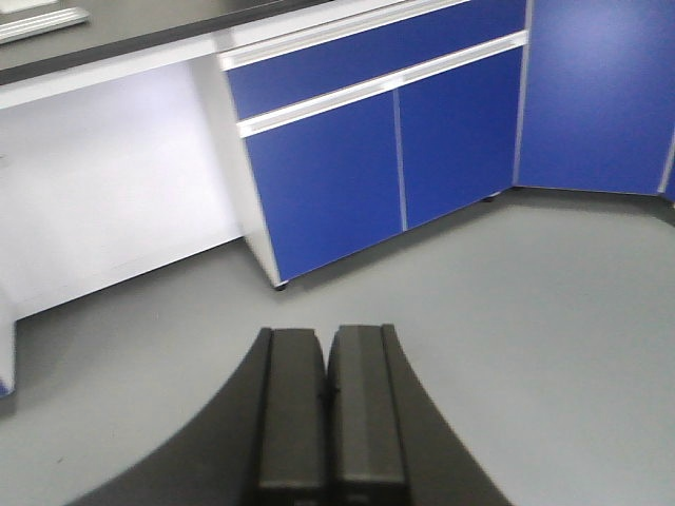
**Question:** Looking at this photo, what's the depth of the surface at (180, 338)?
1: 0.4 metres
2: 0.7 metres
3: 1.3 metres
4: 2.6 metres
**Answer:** 3: 1.3 metres

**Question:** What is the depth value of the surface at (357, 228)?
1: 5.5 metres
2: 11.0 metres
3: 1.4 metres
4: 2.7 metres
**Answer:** 3: 1.4 metres

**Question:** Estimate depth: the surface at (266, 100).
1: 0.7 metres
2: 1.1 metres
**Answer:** 2: 1.1 metres

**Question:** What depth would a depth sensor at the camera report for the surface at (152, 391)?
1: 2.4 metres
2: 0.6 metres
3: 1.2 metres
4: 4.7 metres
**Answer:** 3: 1.2 metres

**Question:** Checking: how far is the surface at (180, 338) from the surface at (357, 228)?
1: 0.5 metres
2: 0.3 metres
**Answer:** 1: 0.5 metres

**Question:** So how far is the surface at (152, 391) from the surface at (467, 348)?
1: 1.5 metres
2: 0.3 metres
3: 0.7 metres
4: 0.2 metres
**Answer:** 3: 0.7 metres

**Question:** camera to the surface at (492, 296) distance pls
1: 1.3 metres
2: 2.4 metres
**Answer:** 1: 1.3 metres

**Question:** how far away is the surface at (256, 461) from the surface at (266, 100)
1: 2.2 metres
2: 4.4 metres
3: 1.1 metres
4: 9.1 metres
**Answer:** 3: 1.1 metres

